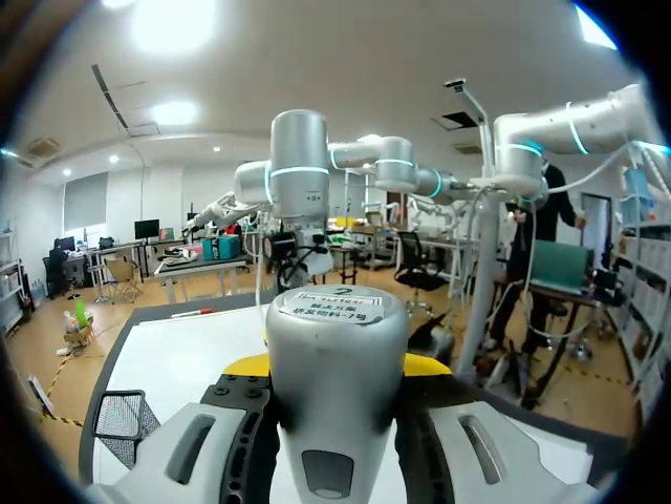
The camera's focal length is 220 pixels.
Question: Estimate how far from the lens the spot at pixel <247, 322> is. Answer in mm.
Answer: 557 millimetres

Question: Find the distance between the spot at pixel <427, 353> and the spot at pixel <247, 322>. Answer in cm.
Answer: 96.8 centimetres

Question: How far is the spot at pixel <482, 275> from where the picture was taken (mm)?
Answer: 857 millimetres

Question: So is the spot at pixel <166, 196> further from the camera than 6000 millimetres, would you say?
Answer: no

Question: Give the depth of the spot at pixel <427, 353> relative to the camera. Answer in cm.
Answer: 108.8 centimetres

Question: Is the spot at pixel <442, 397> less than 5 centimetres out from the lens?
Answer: no

